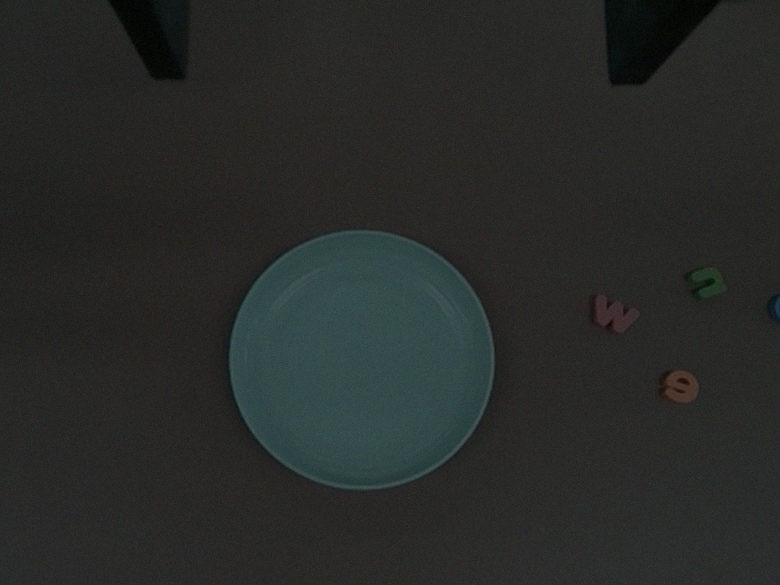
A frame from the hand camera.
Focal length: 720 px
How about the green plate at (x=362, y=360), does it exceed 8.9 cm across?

Yes

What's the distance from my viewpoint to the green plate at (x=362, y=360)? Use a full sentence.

Looking through the camera, the green plate at (x=362, y=360) is about 55.7 cm away.

